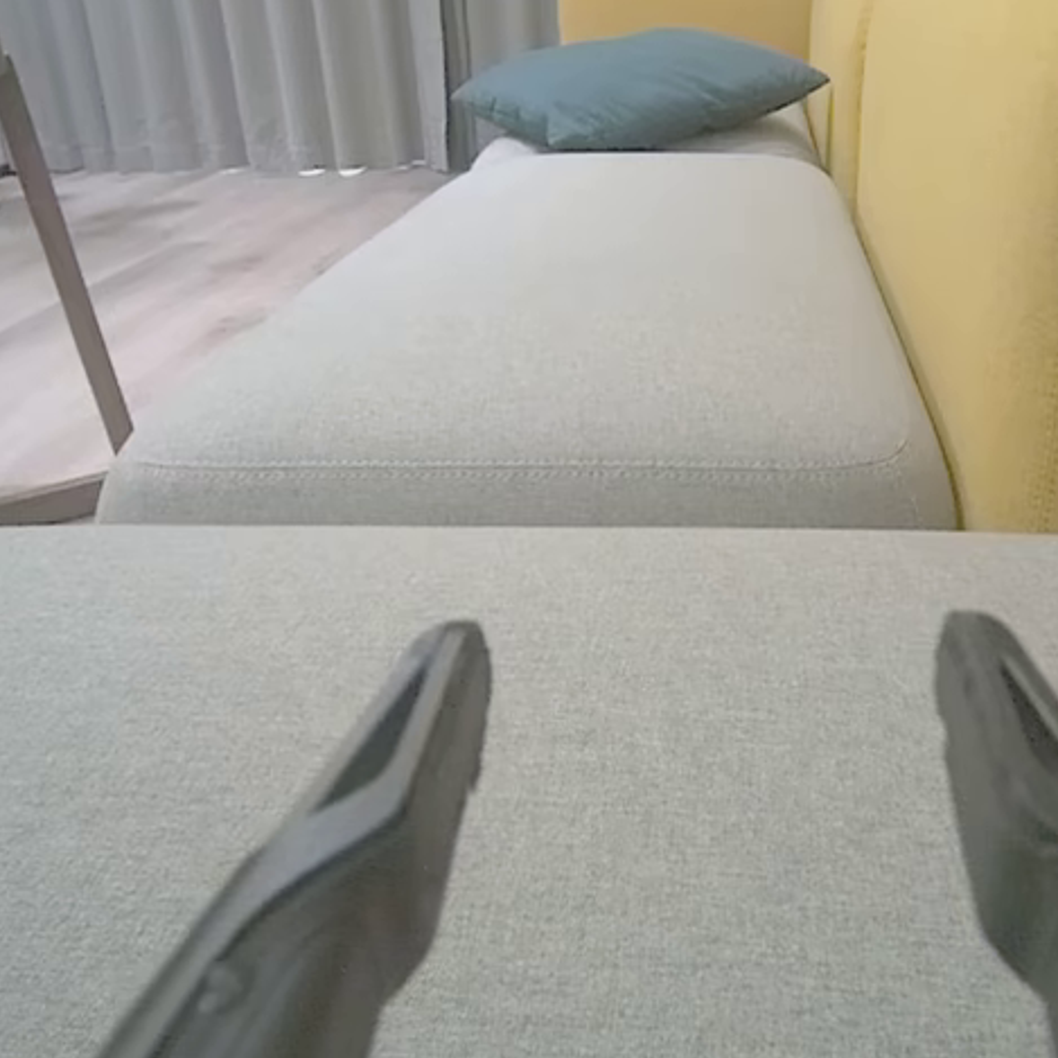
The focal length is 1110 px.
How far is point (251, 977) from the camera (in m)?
0.068
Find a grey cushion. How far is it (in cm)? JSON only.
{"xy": [598, 353], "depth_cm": 77.1}
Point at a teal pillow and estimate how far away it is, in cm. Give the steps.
Location: (630, 93)
Opposite edges: (483, 119), (801, 62)
Span in pixels = √((801 − 483)² + (119 − 62)²) = 323 px
Real span ≈ 52.0 cm
Depth = focal length × real span ÷ span in pixels = 1110 × 52.0 ÷ 323 = 178.7 cm
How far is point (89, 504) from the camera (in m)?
1.383
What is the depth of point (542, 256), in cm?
100.3
